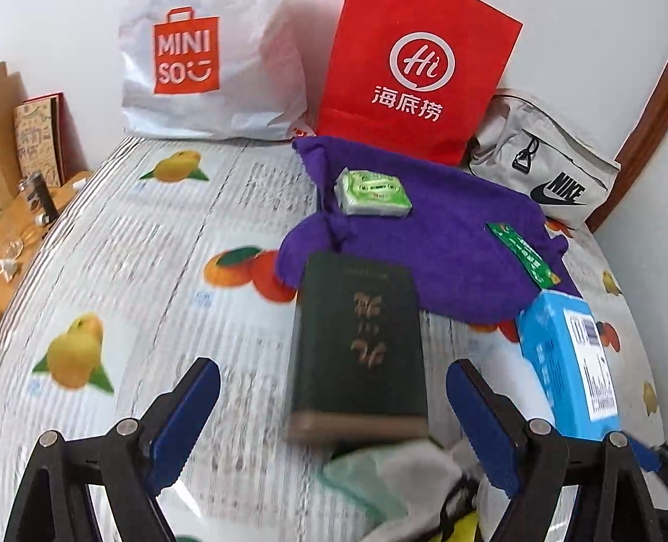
Is the surface at x=381, y=322 more distant from the camera than 9 cm? -> Yes.
Which of the two, the surface at x=466, y=356 or the surface at x=401, y=513, is further from the camera? Reply in plain English. -> The surface at x=466, y=356 is further away.
Tell me how far into the scene the surface at x=359, y=423 sits, measured from the camera. A rough figure will do. Reply in plain English. -> About 15 cm from the camera.
What's the straight distance from the surface at x=332, y=375 over to the surface at x=583, y=391? A rough figure will do. Reply in plain English. -> Just about 23 cm.
How much further from the camera does the surface at x=583, y=391 appear to be than the surface at x=332, y=375? A rough figure will do. Reply in plain English. -> 3 cm more distance.
Find the depth of the surface at x=181, y=251. A rough figure will do. Reply in plain English. -> Looks like 26 cm.
